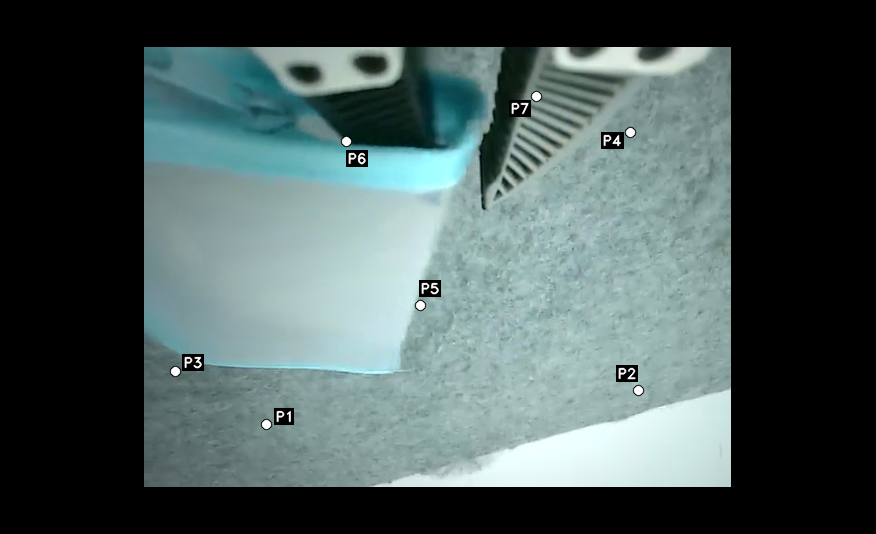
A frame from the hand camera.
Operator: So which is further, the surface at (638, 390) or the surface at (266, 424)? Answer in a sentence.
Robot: I think the surface at (638, 390).
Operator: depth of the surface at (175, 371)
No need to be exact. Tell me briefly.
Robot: Maybe 0.27 m.
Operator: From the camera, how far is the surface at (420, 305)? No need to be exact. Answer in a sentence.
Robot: It's 0.27 m away.
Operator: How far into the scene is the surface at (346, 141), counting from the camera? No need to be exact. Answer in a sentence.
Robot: It's about 0.09 m away.
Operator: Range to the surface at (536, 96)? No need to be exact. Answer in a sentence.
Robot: The depth is 0.08 m.
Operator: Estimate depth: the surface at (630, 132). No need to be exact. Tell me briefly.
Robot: 0.22 m.
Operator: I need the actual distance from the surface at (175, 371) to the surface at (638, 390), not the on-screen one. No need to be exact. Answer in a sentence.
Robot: My estimate is 0.37 m.
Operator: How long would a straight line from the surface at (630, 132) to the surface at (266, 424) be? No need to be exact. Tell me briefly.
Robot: Straight line: 0.32 m.
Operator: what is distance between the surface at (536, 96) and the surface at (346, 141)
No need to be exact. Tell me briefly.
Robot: ~0.04 m
